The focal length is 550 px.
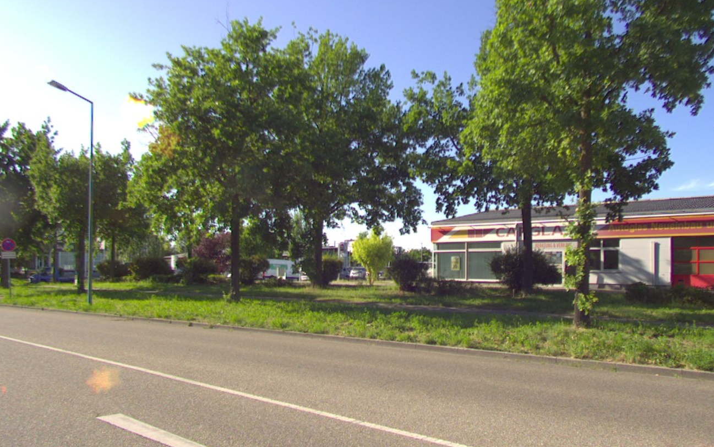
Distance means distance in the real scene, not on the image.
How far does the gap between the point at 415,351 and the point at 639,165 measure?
1247cm

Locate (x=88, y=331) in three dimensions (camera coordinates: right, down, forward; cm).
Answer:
(-726, 284, 1492)

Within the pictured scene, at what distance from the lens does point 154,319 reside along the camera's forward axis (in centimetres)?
1793

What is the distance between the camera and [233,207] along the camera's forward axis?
58.8ft

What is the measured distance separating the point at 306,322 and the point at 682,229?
2218 centimetres

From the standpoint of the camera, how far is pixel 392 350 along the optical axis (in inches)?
445

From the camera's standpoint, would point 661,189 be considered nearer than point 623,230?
Yes

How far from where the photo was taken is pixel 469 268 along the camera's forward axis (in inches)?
1418

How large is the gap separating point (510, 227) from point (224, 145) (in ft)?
70.7

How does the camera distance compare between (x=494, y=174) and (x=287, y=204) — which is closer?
(x=287, y=204)

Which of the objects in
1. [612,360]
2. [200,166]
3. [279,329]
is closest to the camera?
[612,360]

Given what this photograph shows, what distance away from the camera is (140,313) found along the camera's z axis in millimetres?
19083

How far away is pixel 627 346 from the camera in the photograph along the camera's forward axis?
31.9 feet

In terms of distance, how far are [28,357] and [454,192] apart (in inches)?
620

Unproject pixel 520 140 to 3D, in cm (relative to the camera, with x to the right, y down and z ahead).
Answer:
(456, -223, 1531)

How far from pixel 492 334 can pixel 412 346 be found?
1.75m

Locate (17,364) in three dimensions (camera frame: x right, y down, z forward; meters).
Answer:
(-5.52, 2.24, 8.97)

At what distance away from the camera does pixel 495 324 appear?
12784 mm

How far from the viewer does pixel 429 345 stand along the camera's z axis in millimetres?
11517

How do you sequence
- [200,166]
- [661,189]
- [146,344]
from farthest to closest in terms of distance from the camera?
1. [661,189]
2. [200,166]
3. [146,344]

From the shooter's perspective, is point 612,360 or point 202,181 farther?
point 202,181

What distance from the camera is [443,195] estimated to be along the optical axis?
2427 centimetres

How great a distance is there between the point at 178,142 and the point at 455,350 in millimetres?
10868
